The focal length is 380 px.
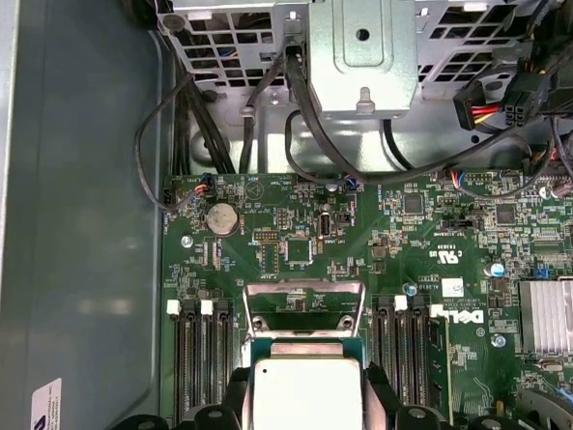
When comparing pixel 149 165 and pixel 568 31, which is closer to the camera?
pixel 568 31

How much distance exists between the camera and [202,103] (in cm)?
26.5

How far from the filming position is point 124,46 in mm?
201

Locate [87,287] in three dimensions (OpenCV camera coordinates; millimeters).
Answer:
(-86, 31, 163)

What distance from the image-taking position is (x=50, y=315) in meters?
0.14

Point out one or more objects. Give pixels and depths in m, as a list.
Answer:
- cpu cover (305, 307): 0.242 m

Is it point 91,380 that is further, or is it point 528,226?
point 528,226

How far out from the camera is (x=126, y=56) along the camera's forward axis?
203mm

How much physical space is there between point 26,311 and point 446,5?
21.7cm

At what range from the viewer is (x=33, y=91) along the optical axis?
0.419 ft

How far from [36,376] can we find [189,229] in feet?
0.43

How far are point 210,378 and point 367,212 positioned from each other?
14.4 centimetres

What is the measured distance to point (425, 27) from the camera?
7.82 inches

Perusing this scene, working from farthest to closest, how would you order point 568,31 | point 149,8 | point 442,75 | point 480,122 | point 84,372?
point 442,75
point 480,122
point 149,8
point 568,31
point 84,372

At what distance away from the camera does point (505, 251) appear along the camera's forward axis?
0.798ft

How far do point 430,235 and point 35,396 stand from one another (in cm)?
21.9

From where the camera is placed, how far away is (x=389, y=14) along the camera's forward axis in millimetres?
176

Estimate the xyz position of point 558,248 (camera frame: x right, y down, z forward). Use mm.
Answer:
(171, 21, 243)
